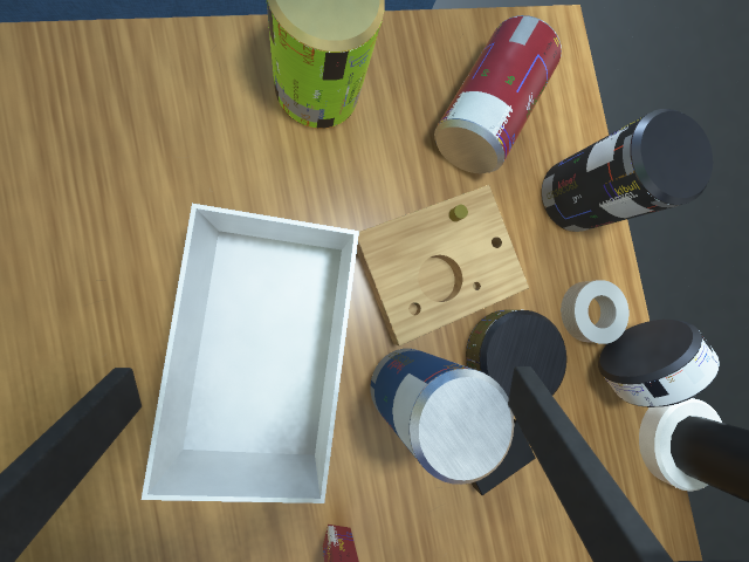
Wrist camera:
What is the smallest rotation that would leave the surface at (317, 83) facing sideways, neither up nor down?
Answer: 0°
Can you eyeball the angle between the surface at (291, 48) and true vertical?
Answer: 0°
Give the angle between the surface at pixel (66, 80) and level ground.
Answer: 0°
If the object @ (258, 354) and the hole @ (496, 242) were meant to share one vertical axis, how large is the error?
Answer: 22 centimeters
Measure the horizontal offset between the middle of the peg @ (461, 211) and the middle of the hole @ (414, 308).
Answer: 9 centimeters
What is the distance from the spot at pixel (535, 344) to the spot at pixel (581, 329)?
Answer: 6 centimeters
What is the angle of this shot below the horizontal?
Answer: 77°
